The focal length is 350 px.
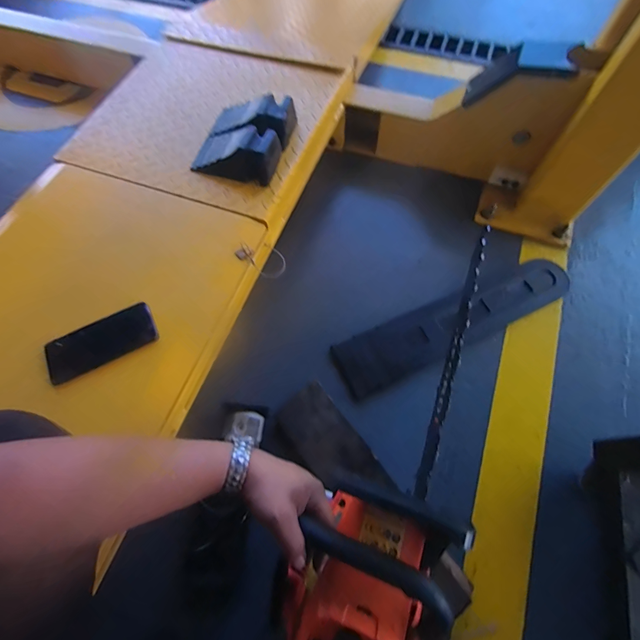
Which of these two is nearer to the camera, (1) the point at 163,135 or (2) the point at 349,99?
(1) the point at 163,135

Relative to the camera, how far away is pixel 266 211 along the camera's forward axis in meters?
0.654

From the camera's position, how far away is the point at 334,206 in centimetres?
95.0

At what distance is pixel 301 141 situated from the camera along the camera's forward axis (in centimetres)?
73.4

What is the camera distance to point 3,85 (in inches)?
44.54

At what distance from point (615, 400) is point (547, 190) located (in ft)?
1.509

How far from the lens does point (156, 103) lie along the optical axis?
31.02 inches

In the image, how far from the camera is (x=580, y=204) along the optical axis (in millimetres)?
752

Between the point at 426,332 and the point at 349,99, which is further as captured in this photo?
the point at 349,99

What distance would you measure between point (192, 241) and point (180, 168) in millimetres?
173

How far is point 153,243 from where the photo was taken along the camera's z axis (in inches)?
27.01

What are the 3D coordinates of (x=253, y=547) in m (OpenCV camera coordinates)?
(-0.112, 0.381, 0.580)

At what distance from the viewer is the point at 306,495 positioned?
0.379 m

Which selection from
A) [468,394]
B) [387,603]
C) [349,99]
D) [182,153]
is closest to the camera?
[387,603]

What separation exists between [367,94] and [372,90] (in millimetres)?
15

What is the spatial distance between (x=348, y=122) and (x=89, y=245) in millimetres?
691

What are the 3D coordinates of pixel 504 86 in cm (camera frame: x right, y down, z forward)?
(37.0, -46.8, 69.2)

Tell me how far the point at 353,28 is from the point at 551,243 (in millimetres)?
1132

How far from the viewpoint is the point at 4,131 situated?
3.425ft

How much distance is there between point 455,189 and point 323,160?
1.196 feet

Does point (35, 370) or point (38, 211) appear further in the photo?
point (38, 211)

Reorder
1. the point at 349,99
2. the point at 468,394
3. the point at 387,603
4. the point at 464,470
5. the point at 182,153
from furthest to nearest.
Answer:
the point at 349,99, the point at 182,153, the point at 468,394, the point at 464,470, the point at 387,603

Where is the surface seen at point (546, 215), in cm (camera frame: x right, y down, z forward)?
(52.1, -24.0, 79.5)
